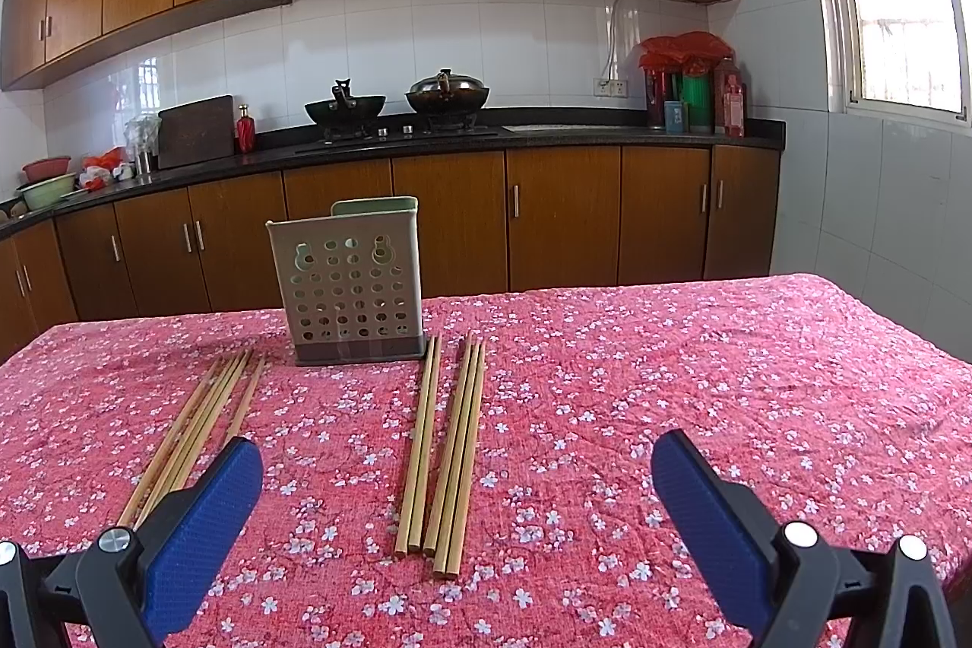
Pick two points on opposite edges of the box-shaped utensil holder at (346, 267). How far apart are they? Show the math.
Actual size ≈ 12.8 cm
Edges: (280, 286), (419, 276)
Size in pixels = √((419 − 280)² + (286 − 276)²) = 139 px
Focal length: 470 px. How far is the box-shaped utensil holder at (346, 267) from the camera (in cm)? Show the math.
Distance from the camera = focal length × actual size / size in pixels = 470 × 12.8 / 139 = 43.3 cm
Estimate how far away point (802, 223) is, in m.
1.473
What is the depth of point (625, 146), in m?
1.519
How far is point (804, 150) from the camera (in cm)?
139.3
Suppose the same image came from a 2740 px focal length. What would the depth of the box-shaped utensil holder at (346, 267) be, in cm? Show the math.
Distance from the camera = focal length × actual size / size in pixels = 2740 × 12.8 / 139 = 252.3 cm
